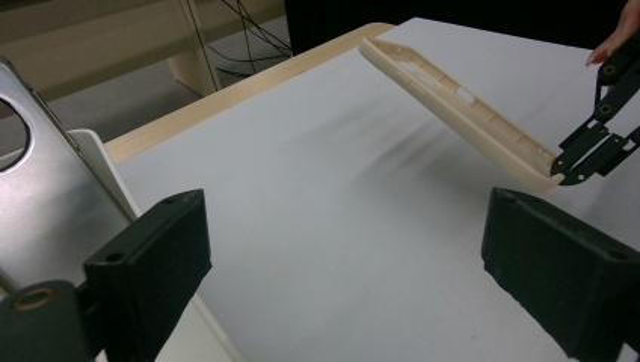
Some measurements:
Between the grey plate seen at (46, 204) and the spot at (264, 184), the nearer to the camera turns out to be the grey plate seen at (46, 204).
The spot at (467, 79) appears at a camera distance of 16.5 inches.
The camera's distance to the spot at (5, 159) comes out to 8.1 inches.
